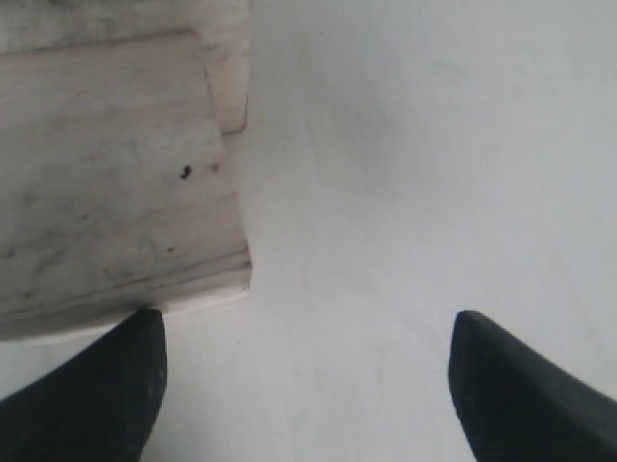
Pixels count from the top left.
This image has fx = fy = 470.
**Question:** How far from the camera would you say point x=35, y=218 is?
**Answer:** About 9.9 cm from the camera.

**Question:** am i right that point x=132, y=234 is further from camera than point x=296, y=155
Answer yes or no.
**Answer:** No

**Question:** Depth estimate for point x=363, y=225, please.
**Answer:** It's 17.1 cm away.

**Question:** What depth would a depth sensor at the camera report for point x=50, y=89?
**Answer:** About 10.8 cm.

